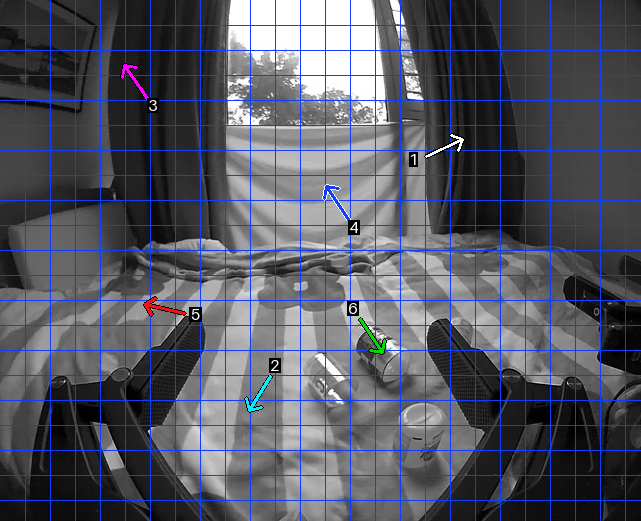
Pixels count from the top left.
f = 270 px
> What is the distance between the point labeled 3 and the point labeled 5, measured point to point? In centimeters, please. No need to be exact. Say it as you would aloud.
One hundred twenty-one centimetres.
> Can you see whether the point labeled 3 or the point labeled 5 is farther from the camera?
The point labeled 3.
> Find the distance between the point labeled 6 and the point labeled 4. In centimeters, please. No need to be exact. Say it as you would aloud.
One hundred centimetres.
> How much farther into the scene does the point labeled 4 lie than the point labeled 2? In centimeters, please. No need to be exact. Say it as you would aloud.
Ninety-one centimetres.
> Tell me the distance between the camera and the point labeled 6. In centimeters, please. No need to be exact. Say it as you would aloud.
Forty-one centimetres.
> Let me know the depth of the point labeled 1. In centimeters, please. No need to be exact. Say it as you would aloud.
One hundred four centimetres.
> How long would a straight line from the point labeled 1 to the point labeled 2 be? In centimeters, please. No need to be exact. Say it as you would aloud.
One hundred thirty-two centimetres.
